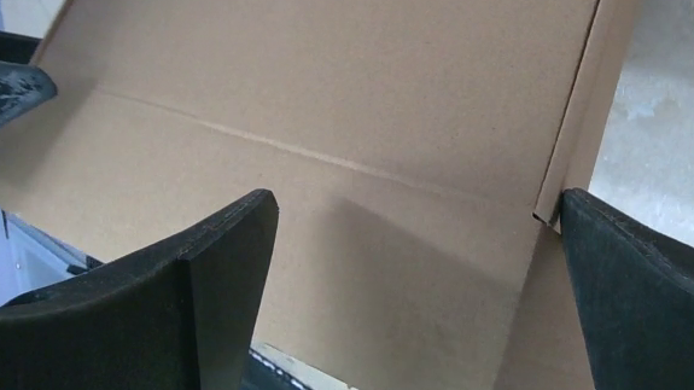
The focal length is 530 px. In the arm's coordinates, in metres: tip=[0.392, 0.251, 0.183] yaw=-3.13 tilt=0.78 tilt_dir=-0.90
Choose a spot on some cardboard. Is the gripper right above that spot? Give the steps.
Cardboard: at (327, 30)
Spot straight below the gripper: (421, 194)
Error right in the image ≈ -0.053 m
Error up in the image ≈ 0.042 m
Image right, in the arm's axes = (cos(yaw), sin(yaw)) = (cos(-3.13), sin(-3.13)) = (-1.000, -0.012)
Image up, in the arm's axes = (-sin(yaw), cos(yaw)) = (0.012, -1.000)
Move = error right × image right + error up × image up = -0.053 × (-1.000, -0.012) + 0.042 × (0.012, -1.000) = (0.054, -0.041) m
Goal = tip + move = (0.392, 0.251) + (0.054, -0.041) = (0.446, 0.210) m
Length of the move = √(0.054² + (-0.041)²) = 0.068 m
Lined up (within 0.02 m)? 0.068 ≥ 0.02, so no
